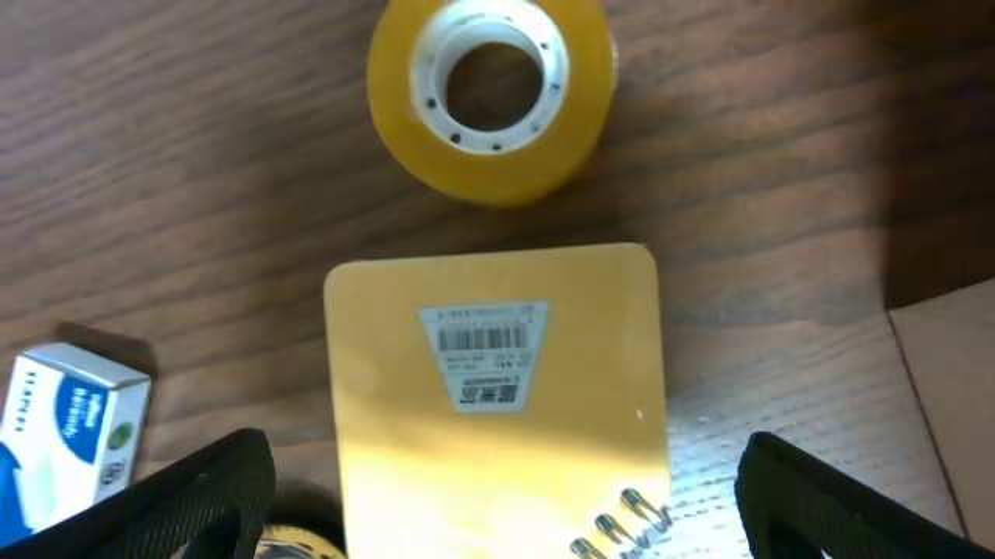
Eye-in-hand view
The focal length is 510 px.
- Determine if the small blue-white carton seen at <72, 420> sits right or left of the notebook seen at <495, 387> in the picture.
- left
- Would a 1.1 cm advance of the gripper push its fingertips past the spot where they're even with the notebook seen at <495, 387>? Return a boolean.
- false
